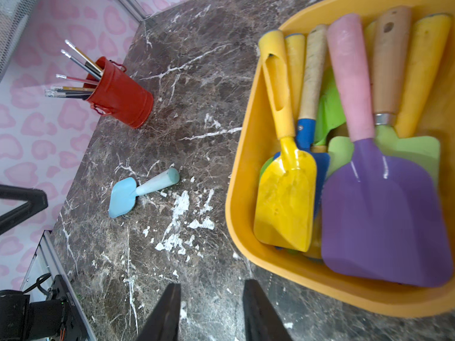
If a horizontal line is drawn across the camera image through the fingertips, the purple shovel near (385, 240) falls above it.
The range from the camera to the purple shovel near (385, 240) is 14.4 cm.
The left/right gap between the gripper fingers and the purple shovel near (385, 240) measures 12.6 cm to the right.
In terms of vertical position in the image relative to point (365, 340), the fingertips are further up.
